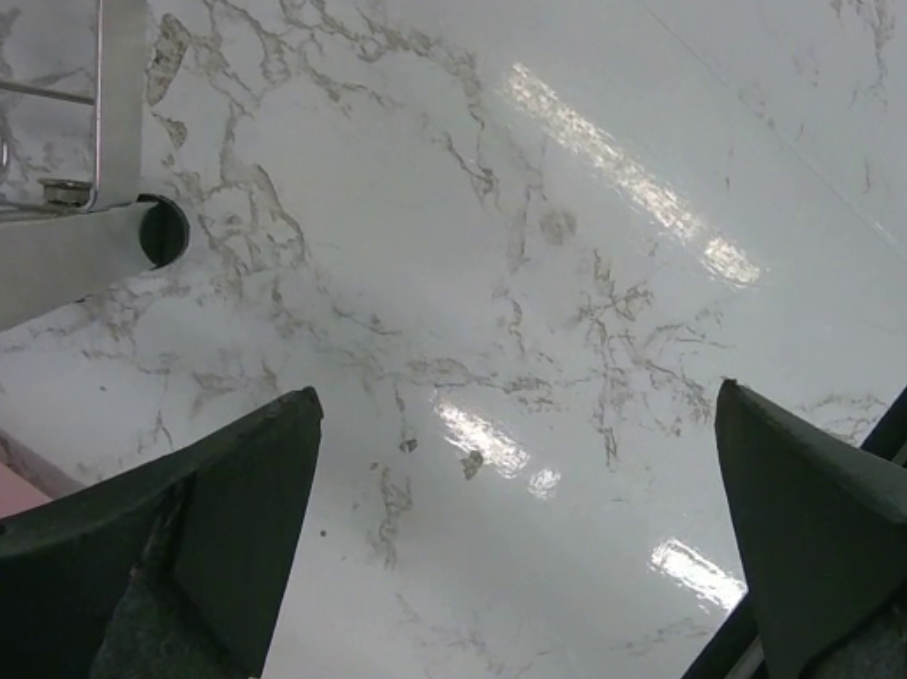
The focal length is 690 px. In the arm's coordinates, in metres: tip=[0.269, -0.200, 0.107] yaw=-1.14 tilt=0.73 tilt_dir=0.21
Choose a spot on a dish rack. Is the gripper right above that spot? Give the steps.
Dish rack: pixel (25, 259)
Spot straight below the gripper: (463, 322)
Error right in the image ≈ -0.090 m
Error up in the image ≈ 0.034 m
Image right, in the arm's axes = (cos(yaw), sin(yaw)) = (cos(-1.14), sin(-1.14)) = (0.418, -0.909)
Image up, in the arm's axes = (-sin(yaw), cos(yaw)) = (0.909, 0.418)
Move = error right × image right + error up × image up = -0.090 × (0.418, -0.909) + 0.034 × (0.909, 0.418) = (-0.007, 0.096) m
Target = tip + move = (0.269, -0.200) + (-0.007, 0.096) = (0.262, -0.104) m
Length of the move = √((-0.007)² + 0.096²) = 0.096 m
Lined up (within 0.02 m)? 0.096 ≥ 0.02, so no
